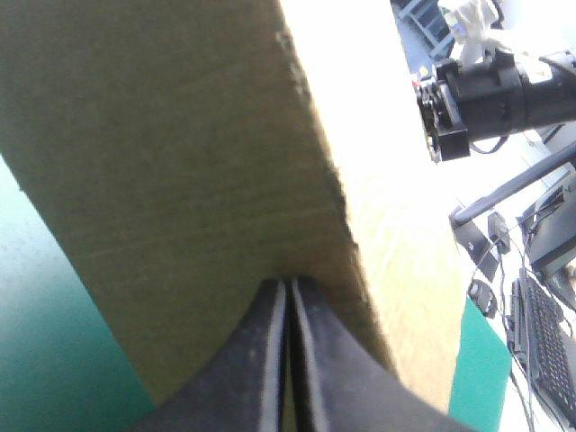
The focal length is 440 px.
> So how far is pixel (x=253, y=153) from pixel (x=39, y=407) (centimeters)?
24.0 centimeters.
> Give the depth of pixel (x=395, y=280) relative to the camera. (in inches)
5.3 inches.
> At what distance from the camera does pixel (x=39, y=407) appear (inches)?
10.2 inches.
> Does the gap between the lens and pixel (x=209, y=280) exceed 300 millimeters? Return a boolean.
False
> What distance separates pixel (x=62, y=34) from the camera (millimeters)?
111 millimeters.
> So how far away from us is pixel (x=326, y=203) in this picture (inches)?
4.2 inches.
